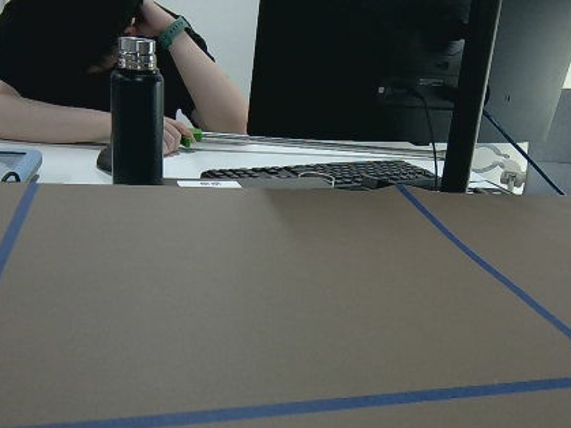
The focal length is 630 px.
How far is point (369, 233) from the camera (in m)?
0.614
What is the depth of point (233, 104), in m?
1.295
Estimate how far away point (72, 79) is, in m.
1.189
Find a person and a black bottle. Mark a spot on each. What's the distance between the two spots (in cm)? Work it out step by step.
Person: at (82, 44), depth ≈ 115.4 cm
Black bottle: at (136, 112), depth ≈ 86.0 cm
Offset in the image plane ≈ 27.5 cm
Depth offset = 115.4 − 86.0 = 29.4 cm
Total distance = √(offset in the image plane² + depth offset²) = √(27.5² + 29.4²) = 40.3 cm
